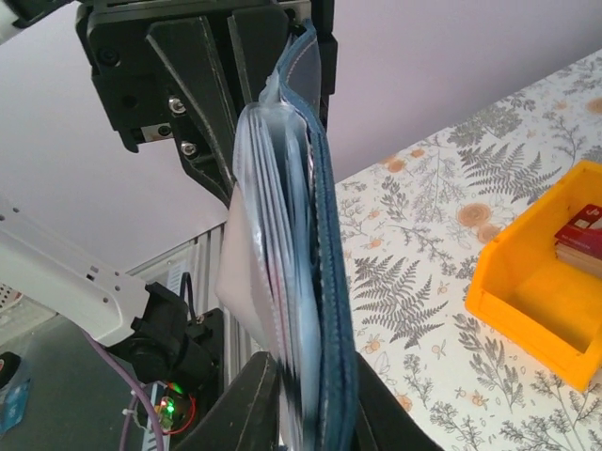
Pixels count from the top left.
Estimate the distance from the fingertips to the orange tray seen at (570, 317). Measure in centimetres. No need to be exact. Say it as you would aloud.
thirty-eight centimetres
